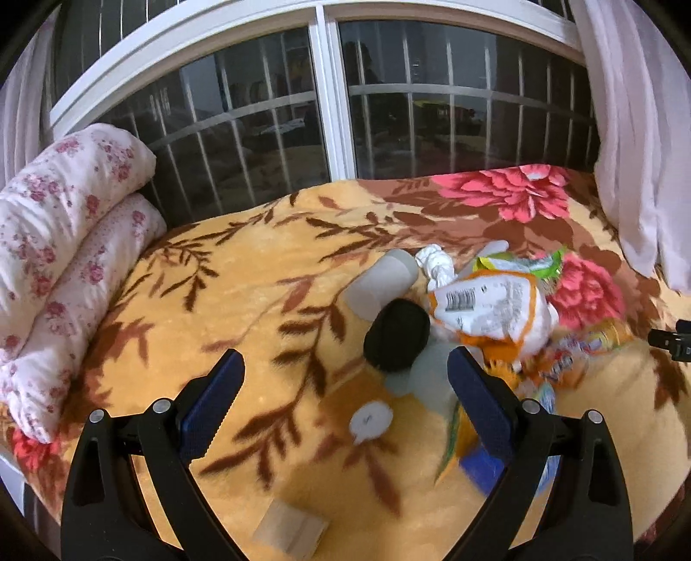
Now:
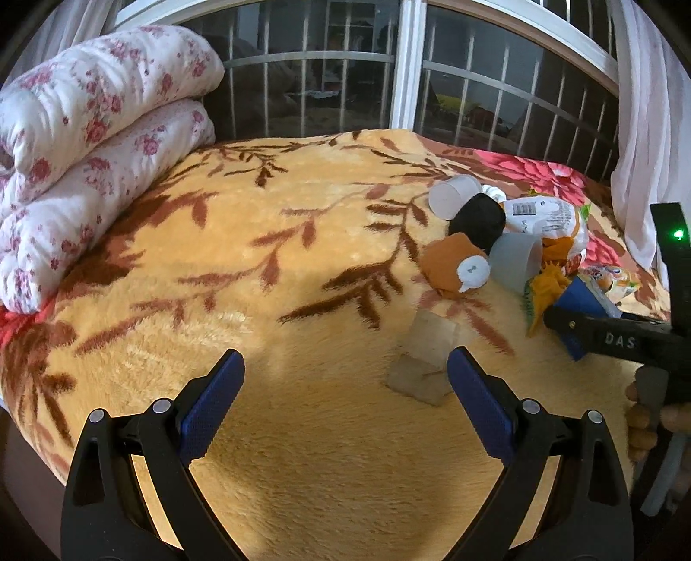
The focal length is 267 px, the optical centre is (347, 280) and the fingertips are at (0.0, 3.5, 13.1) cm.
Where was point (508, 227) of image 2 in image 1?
[441, 324]
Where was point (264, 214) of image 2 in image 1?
[189, 351]
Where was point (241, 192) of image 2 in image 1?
[171, 322]
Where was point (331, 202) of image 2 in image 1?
[248, 325]
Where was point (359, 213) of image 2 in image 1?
[270, 339]
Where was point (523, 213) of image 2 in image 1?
[459, 306]
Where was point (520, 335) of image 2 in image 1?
[424, 484]
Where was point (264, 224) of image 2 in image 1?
[190, 364]
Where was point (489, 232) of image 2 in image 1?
[406, 349]
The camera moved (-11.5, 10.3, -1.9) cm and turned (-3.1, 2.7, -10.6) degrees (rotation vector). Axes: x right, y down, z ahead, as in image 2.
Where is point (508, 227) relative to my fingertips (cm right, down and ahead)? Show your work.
Same point in image 1: (441, 324)
Lens distortion: too large to triangulate
Depth: about 25.1 cm
Right of the camera: about 17.9 cm
Down from the camera: about -5.9 cm
From the fingertips = (right, down, depth) - fingertips = (17.9, -5.9, 25.1) - (0.0, 3.5, 13.1) = (17.9, -9.4, 12.0) cm
Would the fingertips close on that exact spot? no
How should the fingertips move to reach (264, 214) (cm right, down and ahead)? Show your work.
Same point in image 1: (189, 351)
Lens distortion: too large to triangulate
Depth: about 27.1 cm
Right of the camera: about -9.0 cm
Down from the camera: about -7.1 cm
From the fingertips = (right, down, depth) - fingertips = (-9.0, -7.1, 27.1) - (0.0, 3.5, 13.1) = (-9.0, -10.6, 14.0) cm
Would the fingertips close on that exact spot? no
